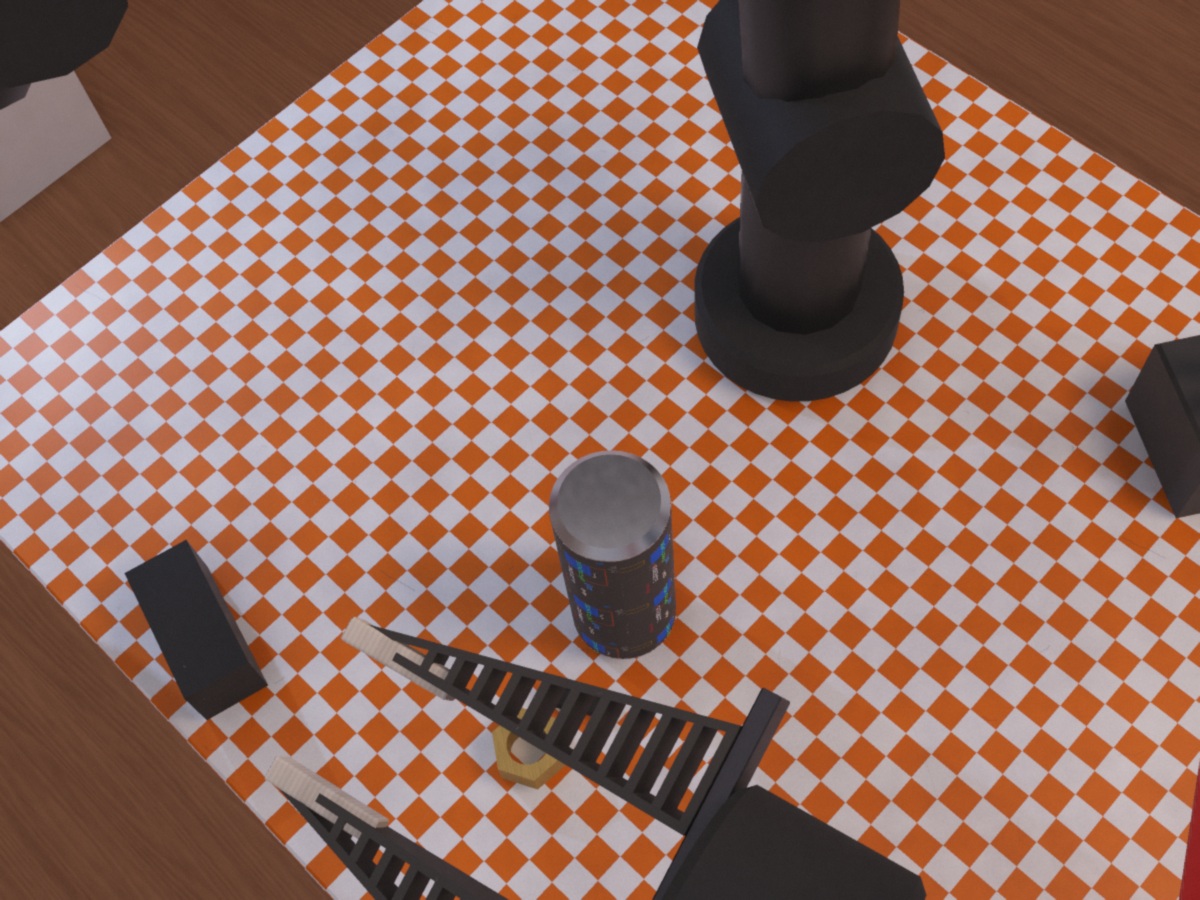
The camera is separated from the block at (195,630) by 71.2 cm.
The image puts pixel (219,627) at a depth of 71.2 cm.
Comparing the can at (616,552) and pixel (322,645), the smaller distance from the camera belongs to the can at (616,552).
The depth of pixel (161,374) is 82.5 cm.
